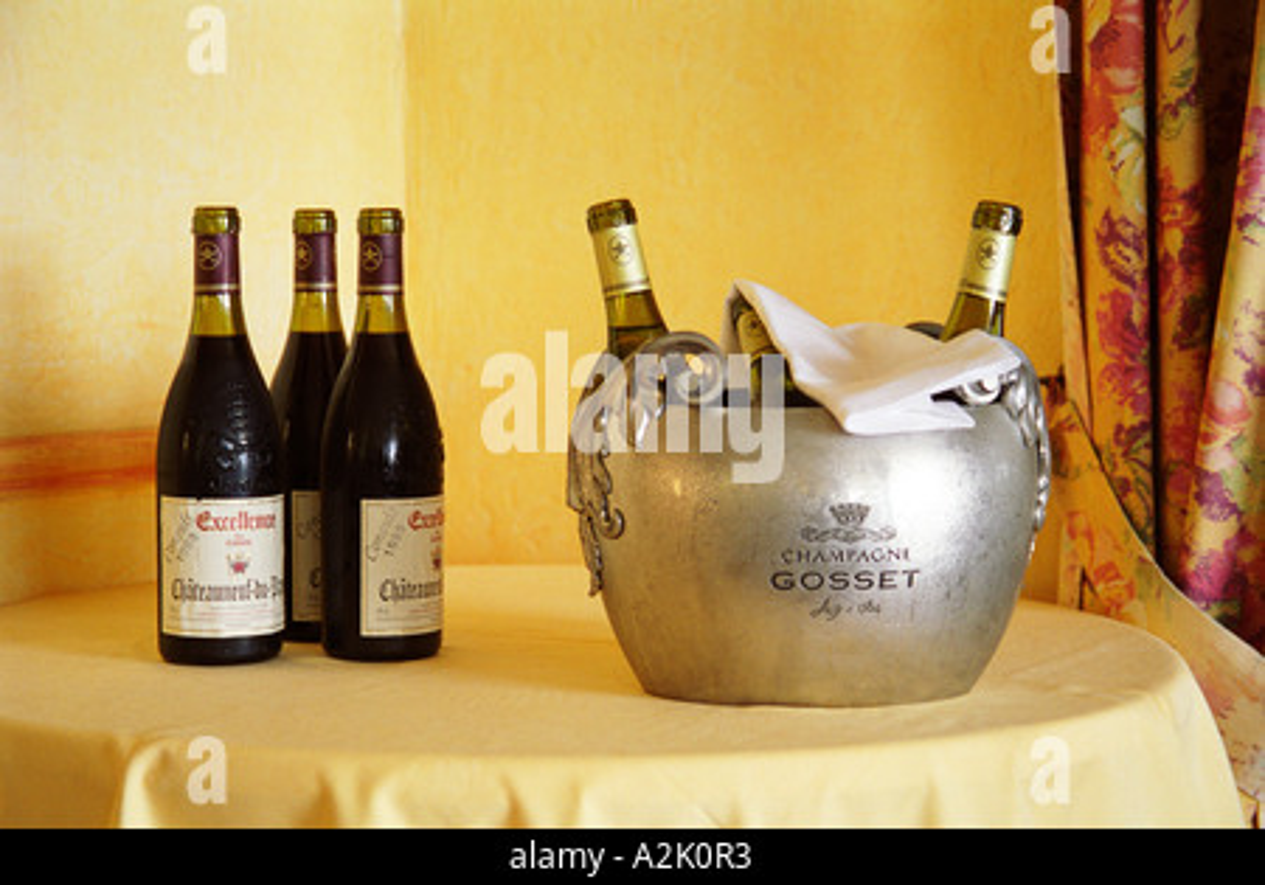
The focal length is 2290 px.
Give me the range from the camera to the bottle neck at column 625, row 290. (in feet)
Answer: About 4.8 feet
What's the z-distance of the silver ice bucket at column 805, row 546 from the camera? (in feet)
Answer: About 4.5 feet
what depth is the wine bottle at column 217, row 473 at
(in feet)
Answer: About 5.1 feet
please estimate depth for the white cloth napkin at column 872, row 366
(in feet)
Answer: About 4.8 feet
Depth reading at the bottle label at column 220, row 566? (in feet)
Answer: About 5.0 feet
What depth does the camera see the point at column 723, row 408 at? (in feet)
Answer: About 4.6 feet
